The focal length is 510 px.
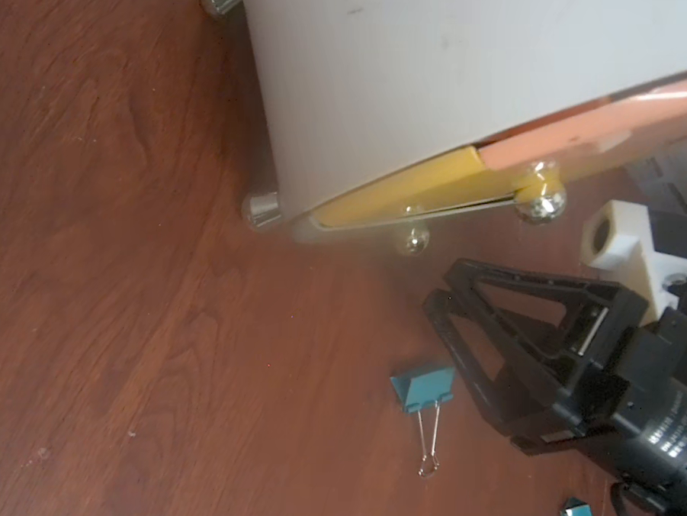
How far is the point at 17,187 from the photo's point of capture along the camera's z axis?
0.758ft

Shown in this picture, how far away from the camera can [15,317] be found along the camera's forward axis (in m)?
0.223

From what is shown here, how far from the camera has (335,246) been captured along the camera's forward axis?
0.369 m

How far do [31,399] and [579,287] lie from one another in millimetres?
294

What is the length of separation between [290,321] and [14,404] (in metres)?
0.170

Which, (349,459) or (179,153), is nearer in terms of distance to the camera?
(179,153)

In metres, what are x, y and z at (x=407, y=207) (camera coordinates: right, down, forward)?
(0.022, -0.017, 0.202)

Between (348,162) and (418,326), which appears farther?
(418,326)

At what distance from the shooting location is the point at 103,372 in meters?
0.248

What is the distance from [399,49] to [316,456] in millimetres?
250

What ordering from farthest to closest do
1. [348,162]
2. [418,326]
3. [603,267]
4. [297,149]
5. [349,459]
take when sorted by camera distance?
[418,326] > [349,459] > [603,267] > [297,149] > [348,162]

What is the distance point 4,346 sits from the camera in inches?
8.57

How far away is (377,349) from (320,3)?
9.75 inches

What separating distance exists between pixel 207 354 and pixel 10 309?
10.9 centimetres

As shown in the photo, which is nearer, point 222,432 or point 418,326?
point 222,432

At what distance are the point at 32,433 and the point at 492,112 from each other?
23.2cm

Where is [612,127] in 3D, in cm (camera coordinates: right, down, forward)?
(7.0, -3.2, 15.6)

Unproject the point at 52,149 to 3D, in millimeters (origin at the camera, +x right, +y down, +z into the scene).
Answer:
(-149, -52, 245)

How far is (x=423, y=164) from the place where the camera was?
17.1 cm

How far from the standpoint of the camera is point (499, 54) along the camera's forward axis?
0.157 meters

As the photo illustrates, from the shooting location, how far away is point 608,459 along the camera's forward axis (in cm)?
29.1

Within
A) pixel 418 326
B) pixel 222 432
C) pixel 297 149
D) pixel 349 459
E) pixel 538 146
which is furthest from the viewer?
pixel 418 326

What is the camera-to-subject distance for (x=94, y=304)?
0.249 metres
